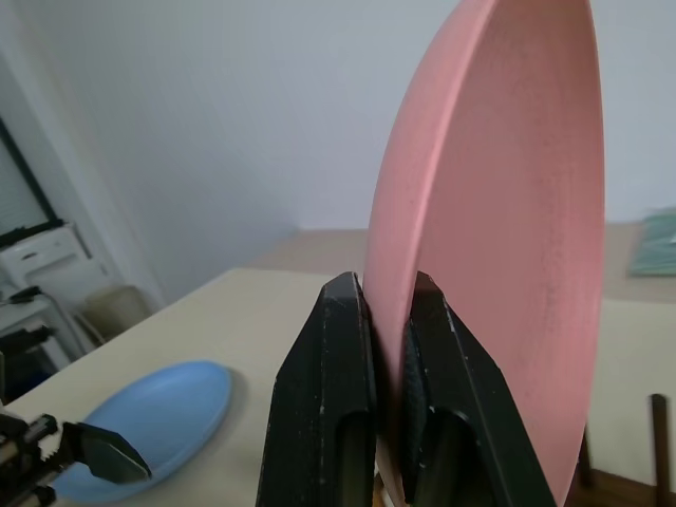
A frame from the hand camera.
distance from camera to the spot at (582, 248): 19.2 cm
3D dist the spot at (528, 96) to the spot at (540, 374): 11.2 cm
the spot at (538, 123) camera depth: 15.9 cm
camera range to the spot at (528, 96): 14.7 cm
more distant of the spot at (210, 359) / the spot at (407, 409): the spot at (210, 359)
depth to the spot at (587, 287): 19.3 cm
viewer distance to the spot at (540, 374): 17.6 cm
